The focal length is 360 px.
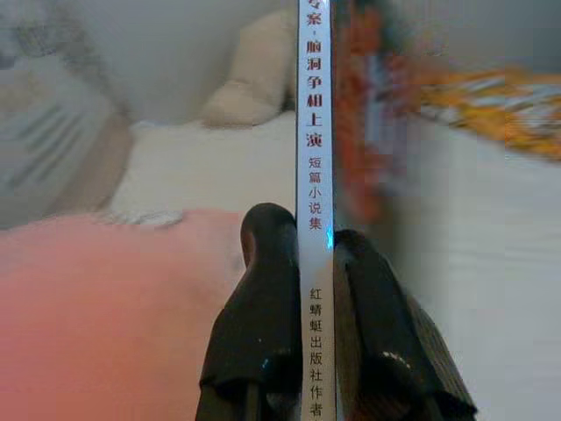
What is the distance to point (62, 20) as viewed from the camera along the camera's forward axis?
0.83m

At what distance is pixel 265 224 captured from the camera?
0.09m

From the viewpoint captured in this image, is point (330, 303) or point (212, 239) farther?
point (212, 239)

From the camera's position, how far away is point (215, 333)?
64 mm

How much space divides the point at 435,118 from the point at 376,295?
0.99 metres

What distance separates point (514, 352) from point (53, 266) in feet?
1.25

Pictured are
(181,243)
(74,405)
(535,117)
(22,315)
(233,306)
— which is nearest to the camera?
(233,306)

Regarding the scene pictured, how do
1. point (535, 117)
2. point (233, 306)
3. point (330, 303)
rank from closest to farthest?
1. point (233, 306)
2. point (330, 303)
3. point (535, 117)

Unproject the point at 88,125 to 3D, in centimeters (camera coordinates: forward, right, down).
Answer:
(75.8, -41.4, -18.3)

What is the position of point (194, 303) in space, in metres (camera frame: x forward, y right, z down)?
(0.234, -0.059, 0.060)

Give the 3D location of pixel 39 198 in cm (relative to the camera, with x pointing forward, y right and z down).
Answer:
(48.8, -33.5, -1.9)

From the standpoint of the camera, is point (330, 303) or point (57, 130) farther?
point (57, 130)

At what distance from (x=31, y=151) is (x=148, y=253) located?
1.211ft

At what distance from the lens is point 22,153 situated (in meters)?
0.48

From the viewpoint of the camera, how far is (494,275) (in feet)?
1.35

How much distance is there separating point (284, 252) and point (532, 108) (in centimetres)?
115.3

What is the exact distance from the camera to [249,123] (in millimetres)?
1018

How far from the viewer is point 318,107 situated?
0.287 feet

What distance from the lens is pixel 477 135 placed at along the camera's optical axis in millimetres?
835

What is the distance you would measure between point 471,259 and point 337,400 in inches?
16.46

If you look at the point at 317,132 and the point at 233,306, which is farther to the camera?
the point at 317,132

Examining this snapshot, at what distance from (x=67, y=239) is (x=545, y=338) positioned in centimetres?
42.2

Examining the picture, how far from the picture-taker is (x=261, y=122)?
1036mm
